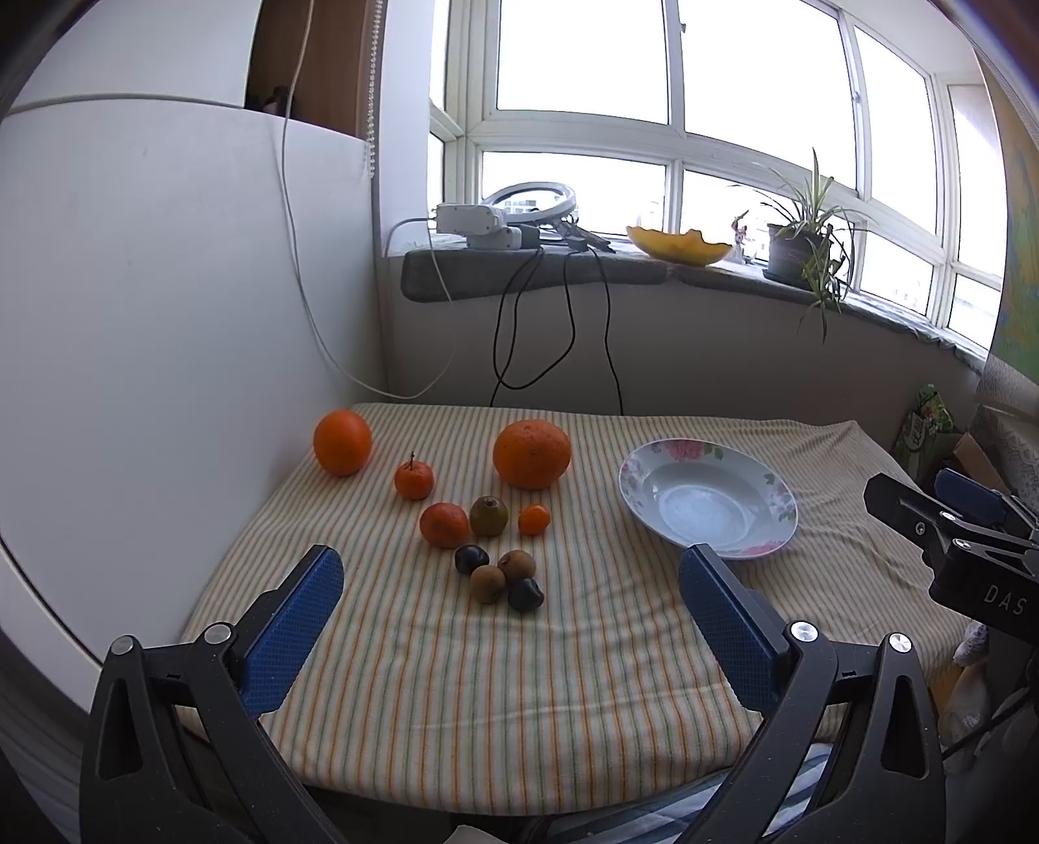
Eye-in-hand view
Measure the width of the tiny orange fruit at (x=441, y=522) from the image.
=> 4.0 centimetres
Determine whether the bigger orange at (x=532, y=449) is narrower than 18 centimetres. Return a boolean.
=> true
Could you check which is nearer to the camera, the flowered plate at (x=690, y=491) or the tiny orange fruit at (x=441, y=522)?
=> the tiny orange fruit
